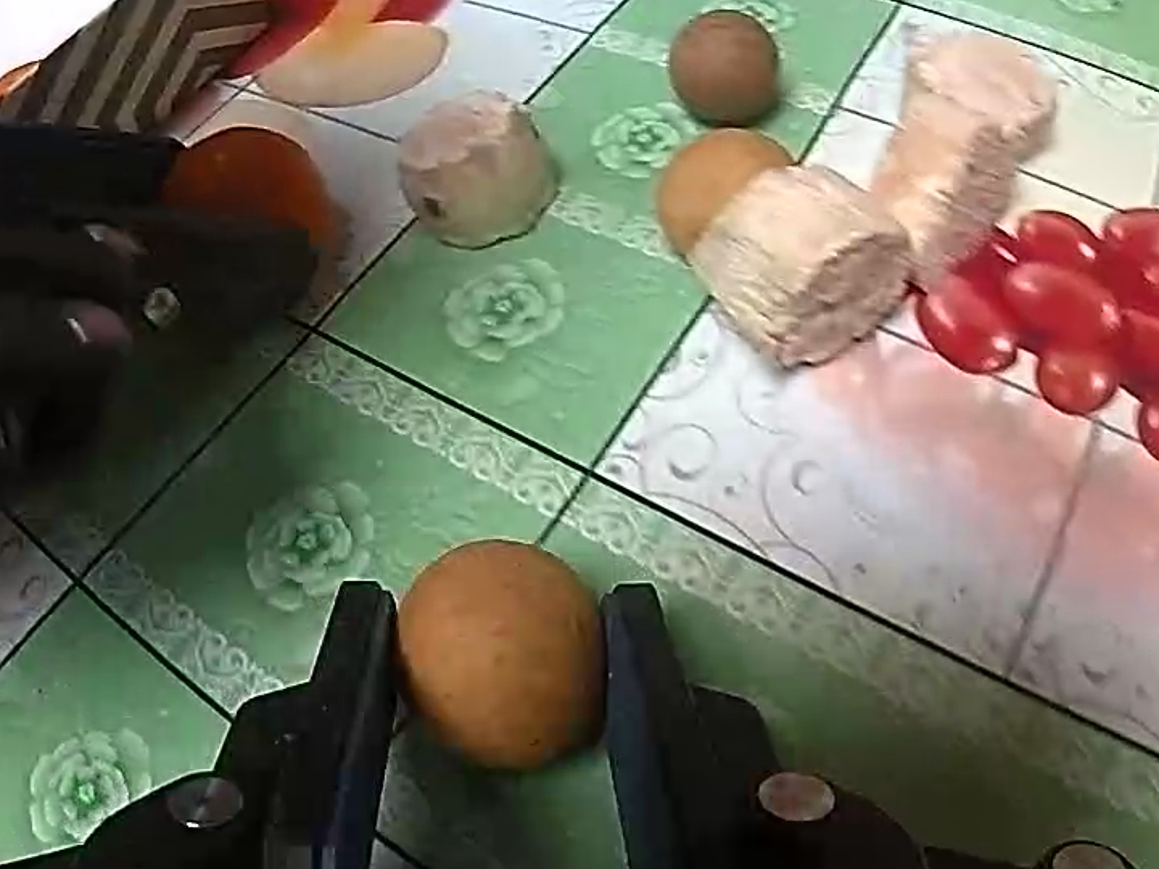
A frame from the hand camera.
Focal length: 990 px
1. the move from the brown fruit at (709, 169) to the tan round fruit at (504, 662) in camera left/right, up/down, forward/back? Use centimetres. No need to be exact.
3 to the left, 6 down, 5 back
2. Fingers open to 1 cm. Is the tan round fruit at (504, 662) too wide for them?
yes
